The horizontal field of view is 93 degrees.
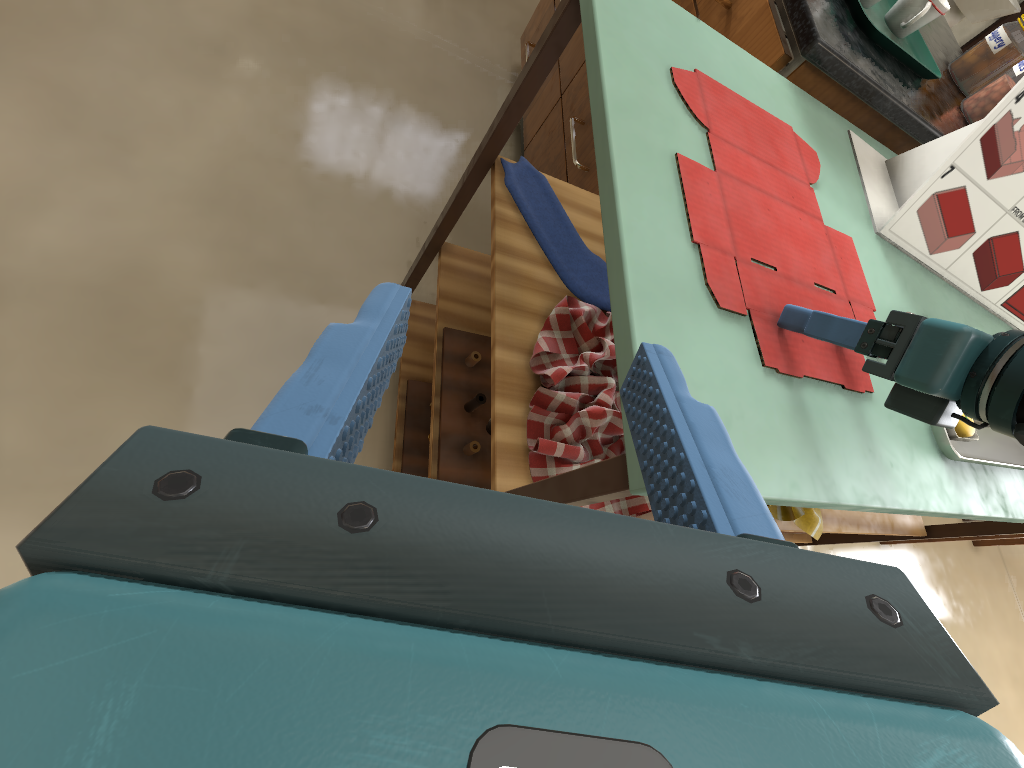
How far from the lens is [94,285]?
88.8 cm

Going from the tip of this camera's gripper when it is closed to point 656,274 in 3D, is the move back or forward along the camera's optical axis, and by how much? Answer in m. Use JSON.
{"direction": "forward", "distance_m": 0.222}

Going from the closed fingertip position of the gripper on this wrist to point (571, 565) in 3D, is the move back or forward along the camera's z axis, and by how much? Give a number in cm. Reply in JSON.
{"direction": "back", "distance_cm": 9.2}

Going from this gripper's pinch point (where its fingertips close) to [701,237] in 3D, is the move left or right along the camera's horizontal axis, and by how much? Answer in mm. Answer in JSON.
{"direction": "right", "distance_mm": 159}

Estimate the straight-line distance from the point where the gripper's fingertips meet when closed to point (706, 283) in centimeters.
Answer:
30.0

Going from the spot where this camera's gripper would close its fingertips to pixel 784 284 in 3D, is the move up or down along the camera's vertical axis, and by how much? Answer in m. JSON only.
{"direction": "up", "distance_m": 0.080}

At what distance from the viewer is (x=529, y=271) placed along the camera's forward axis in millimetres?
697

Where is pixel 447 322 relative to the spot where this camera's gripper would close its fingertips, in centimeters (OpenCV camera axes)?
(-12.0, -9.9, 73.0)

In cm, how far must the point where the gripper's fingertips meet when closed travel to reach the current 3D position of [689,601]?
10.2

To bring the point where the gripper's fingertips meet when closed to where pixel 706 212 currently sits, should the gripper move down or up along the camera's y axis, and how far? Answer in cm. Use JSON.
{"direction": "up", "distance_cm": 14.0}

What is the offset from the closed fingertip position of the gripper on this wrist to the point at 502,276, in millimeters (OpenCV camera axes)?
(-16, -135, 518)

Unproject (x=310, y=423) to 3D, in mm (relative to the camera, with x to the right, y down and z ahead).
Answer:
(-36, 7, 86)

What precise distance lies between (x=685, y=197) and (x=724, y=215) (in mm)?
49

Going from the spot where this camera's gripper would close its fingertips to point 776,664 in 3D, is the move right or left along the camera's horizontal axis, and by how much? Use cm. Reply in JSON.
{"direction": "right", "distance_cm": 2.7}

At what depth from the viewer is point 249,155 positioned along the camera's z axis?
1.117m

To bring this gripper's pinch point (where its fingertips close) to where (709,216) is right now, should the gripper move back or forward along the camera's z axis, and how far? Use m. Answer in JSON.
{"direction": "forward", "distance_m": 0.280}

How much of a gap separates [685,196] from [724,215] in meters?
0.046

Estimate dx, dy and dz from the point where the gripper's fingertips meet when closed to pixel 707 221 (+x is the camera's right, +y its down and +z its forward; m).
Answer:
(0.169, -0.130, 0.276)

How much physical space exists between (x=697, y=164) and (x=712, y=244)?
9.0 cm

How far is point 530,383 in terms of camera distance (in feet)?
2.073
